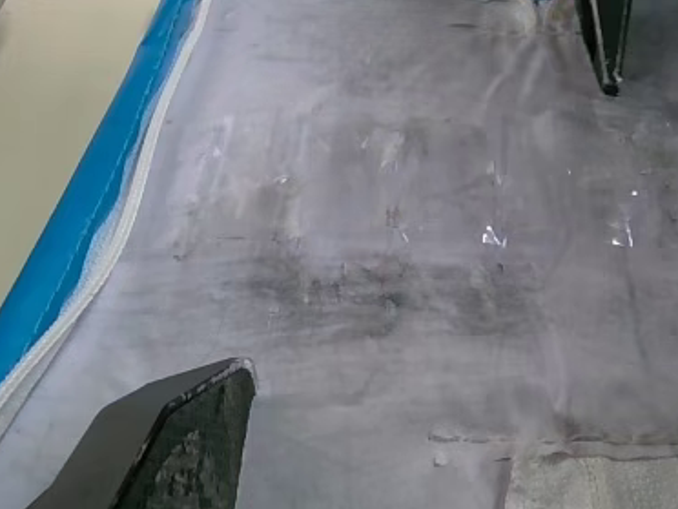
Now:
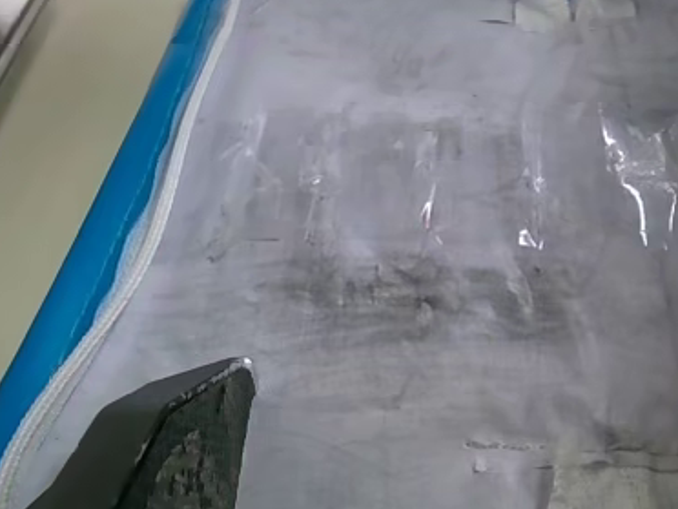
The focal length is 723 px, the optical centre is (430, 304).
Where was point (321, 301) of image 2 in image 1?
[287, 299]
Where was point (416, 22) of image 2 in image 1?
[385, 27]
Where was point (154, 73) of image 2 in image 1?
[123, 75]
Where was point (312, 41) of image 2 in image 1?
[282, 44]
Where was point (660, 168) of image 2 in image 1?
[623, 170]
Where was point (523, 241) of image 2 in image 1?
[487, 239]
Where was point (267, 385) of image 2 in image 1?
hidden
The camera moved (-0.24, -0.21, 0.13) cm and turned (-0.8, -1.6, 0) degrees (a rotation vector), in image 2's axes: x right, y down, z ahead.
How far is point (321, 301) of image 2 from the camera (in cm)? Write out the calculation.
Same point in image 1: (287, 299)
Lens distortion: small
Corrected for the turn = (287, 299) rotated by (0.8, 1.6, 0) degrees = (308, 289)
Disparity in x = 308 - 321 = -13 px
Pixels from centre = 308 - 430 = -122 px
Depth = (focal length * move right - pixels from centre * move ahead) / disparity = (723 * (-0.24) - (-122) * 0.13) / (-13) = (-173.52 - (-15.86)) / (-13) = -157.66 / (-13) = 12.1 cm
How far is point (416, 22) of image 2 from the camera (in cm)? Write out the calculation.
Same point in image 1: (385, 27)
Lens distortion: small
Corrected for the turn = (385, 27) rotated by (0.8, 1.6, 0) degrees = (405, 16)
Disparity in x = 405 - 416 = -11 px
Pixels from centre = 405 - 430 = -25 px
Depth = (focal length * move right - pixels from centre * move ahead) / disparity = (723 * (-0.24) - (-25) * 0.13) / (-11) = (-173.52 - (-3.25)) / (-11) = -170.27 / (-11) = 15.5 cm
